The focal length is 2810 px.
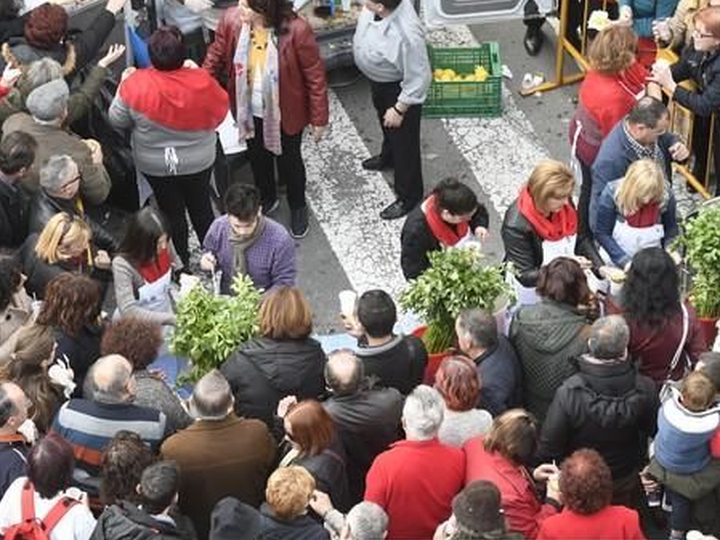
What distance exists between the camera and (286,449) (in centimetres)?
1338

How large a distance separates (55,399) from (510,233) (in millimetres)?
3255

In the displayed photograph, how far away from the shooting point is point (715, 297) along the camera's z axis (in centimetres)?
1483

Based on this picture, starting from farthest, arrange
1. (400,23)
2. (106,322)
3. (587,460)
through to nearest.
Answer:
(400,23) > (106,322) > (587,460)

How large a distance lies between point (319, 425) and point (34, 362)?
1.64 m

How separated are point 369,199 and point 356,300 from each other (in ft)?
19.1

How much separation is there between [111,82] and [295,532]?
6968mm

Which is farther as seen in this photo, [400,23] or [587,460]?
[400,23]

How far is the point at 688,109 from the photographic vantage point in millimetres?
17682

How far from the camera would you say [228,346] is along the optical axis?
13935mm

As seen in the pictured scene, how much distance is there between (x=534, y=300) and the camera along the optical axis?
15718mm

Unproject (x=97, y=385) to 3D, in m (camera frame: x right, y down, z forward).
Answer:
(-1.20, 0.53, 12.84)

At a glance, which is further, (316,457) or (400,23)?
(400,23)

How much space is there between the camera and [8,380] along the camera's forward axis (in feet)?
44.2

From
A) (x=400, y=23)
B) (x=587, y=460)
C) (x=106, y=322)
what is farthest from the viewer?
(x=400, y=23)

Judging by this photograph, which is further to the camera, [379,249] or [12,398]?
[379,249]

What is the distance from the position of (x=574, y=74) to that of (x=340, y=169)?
7.40 ft

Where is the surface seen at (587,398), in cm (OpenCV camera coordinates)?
(107, 60, 1319)

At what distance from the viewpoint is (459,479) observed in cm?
1267

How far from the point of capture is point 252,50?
58.3ft

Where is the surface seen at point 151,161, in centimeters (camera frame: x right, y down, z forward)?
(-127, -67, 1721)

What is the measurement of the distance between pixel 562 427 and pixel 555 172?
2275mm

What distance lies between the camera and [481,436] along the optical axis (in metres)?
12.9
